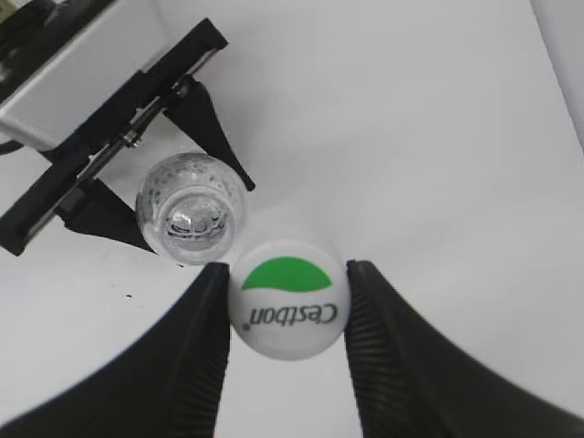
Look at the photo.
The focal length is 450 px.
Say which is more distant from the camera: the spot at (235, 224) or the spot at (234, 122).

Ranking the spot at (235, 224) and the spot at (234, 122) by depth, the farther comes out as the spot at (234, 122).

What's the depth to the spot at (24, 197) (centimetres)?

The estimated depth of the spot at (24, 197) from the camera is 23.4 centimetres.

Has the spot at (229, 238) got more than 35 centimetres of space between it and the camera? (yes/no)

No

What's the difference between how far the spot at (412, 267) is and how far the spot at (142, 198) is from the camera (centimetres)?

From the camera, the spot at (412, 267) is more distant than the spot at (142, 198) by 16.1 centimetres.

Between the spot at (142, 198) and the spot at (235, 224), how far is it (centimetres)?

The real-world distance between the spot at (235, 224) and the spot at (142, 198) is approximately 6.5 centimetres.

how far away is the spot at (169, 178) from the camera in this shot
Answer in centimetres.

Along the camera's viewing axis, the spot at (169, 178) is 20.1 centimetres out.

